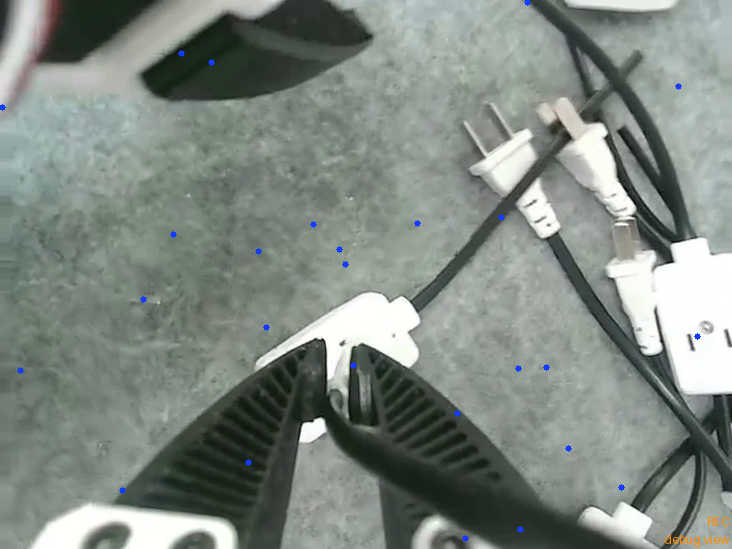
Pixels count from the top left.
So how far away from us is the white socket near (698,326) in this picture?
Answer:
About 189 mm
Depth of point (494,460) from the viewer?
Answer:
About 90 mm
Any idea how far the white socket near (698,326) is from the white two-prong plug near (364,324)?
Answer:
About 122 mm
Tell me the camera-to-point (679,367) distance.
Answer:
About 194 mm
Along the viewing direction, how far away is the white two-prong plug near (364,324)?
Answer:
About 174 mm
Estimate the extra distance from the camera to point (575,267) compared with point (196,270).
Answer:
About 27 mm
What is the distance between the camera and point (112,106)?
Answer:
About 163 mm
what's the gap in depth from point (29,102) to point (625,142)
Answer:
About 46 mm
